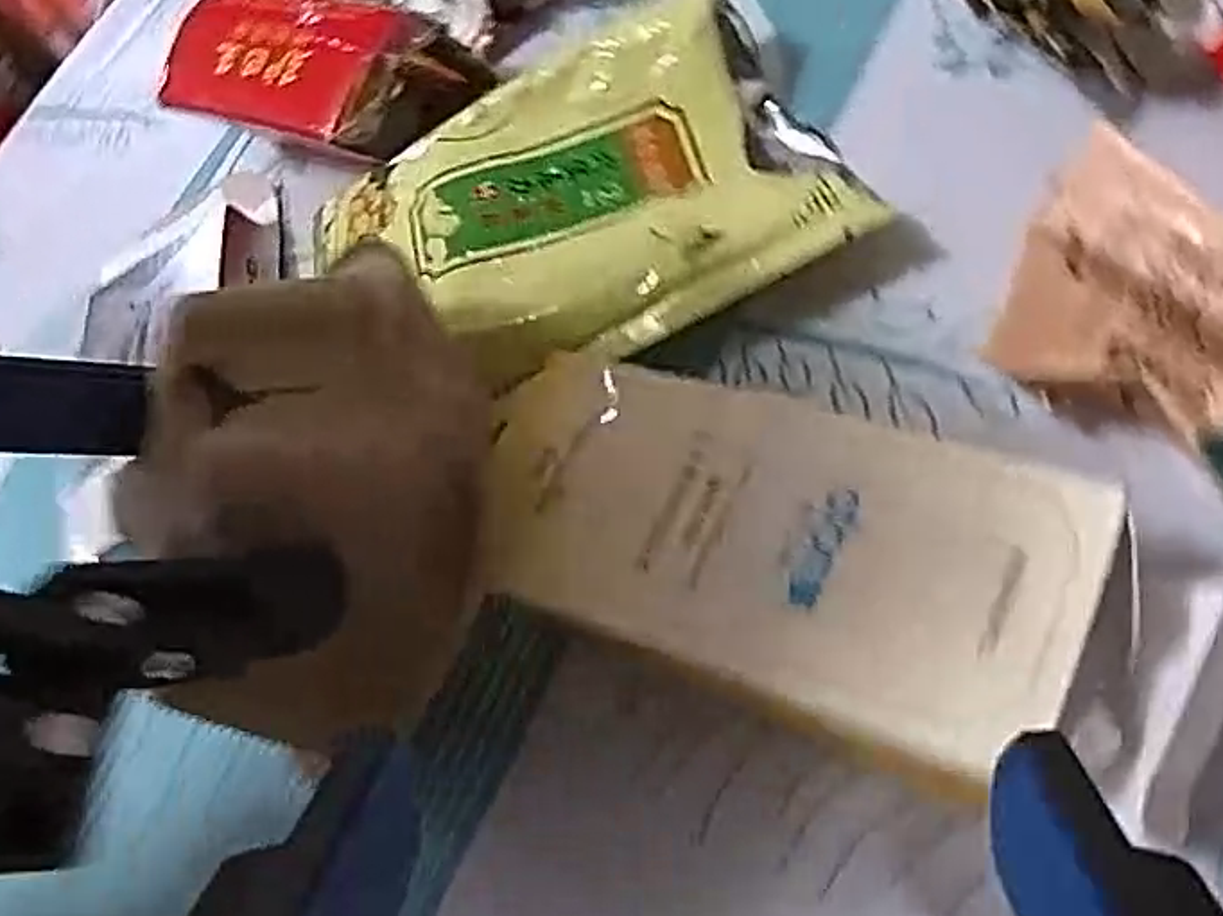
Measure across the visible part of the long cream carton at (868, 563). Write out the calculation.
True size ~ 5.1 cm
Endpoints: (825, 733), (903, 431)
Apparent size = sqrt((903 - 825)**2 + (733 - 431)**2) = 312 px
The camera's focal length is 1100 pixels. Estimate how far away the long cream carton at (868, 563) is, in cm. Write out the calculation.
Depth = focal length * true size / apparent size = 1100 * 5.1 / 312 = 18.0 cm
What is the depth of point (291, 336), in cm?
19.2
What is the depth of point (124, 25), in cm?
44.9
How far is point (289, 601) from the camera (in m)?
0.16
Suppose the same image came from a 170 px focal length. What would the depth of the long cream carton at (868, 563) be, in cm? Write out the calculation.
Depth = focal length * true size / apparent size = 170 * 5.1 / 312 = 2.8 cm
